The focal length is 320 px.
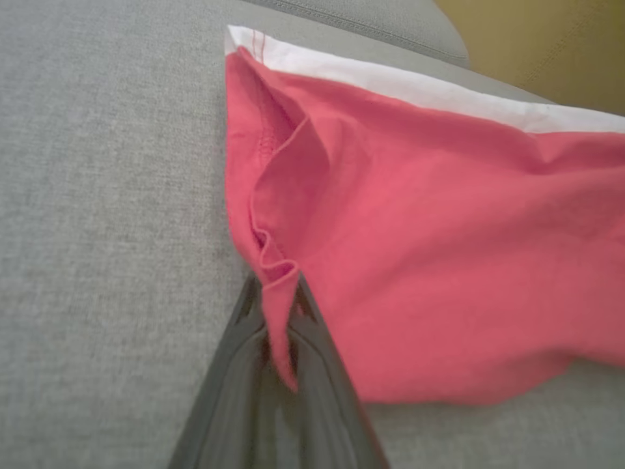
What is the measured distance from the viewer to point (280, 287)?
0.286 feet

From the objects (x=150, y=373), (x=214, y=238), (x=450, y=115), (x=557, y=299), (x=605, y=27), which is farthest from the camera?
(x=605, y=27)

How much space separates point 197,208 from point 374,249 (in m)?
0.07

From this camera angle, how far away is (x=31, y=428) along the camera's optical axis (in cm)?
6.3

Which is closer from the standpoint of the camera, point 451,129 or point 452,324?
point 452,324

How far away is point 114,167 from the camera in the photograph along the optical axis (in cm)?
10.8

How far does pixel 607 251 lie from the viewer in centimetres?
17.1

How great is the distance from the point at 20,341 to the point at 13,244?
0.098 feet

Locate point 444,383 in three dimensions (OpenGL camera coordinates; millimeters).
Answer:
(42, -48, -105)

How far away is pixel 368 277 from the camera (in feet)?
0.37

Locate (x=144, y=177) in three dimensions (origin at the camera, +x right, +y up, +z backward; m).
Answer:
(-0.061, 0.021, -0.111)

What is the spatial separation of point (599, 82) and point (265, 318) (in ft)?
2.33

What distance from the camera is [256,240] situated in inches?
3.96

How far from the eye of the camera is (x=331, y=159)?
12.6 centimetres

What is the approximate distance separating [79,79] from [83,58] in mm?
17

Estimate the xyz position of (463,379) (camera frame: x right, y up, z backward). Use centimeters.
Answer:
(5.0, -4.8, -10.8)

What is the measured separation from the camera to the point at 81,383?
7.2cm

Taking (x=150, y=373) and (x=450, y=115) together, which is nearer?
(x=150, y=373)

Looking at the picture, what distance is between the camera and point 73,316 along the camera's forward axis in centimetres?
7.8

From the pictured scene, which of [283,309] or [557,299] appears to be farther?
[557,299]

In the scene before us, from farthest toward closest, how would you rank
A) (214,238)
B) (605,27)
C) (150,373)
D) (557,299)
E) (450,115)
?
(605,27) > (450,115) > (557,299) > (214,238) > (150,373)

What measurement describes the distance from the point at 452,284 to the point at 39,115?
170mm
